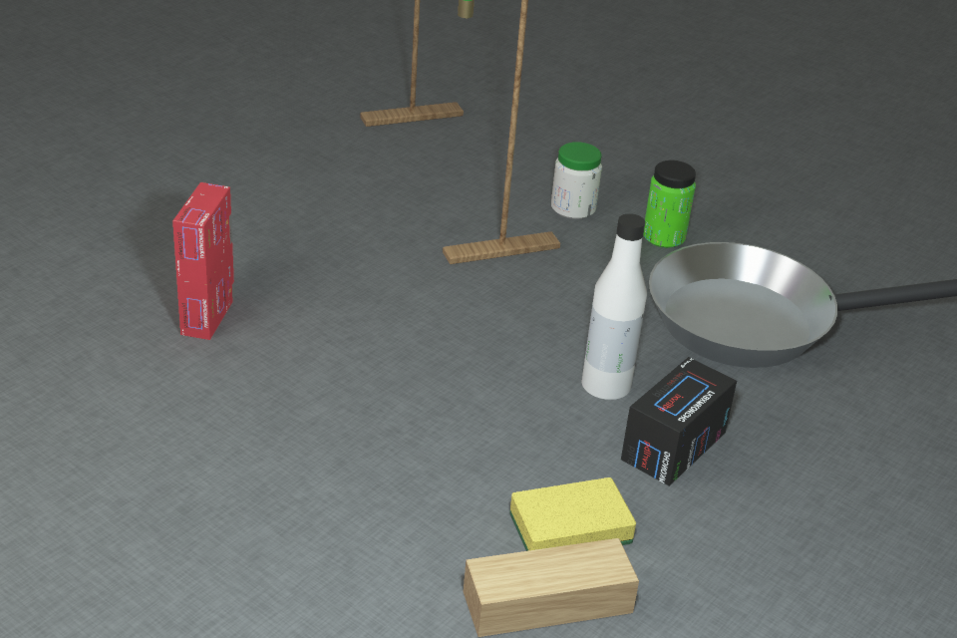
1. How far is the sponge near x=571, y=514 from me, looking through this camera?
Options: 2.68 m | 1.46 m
1.46 m
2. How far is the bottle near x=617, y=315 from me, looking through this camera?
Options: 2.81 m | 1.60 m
1.60 m
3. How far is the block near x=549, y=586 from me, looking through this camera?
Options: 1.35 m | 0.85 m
1.35 m
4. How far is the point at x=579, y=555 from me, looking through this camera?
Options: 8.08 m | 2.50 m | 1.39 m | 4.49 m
1.39 m
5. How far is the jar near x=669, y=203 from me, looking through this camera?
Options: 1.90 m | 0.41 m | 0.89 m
1.90 m
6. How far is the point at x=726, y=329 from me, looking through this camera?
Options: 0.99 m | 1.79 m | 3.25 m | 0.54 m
1.79 m
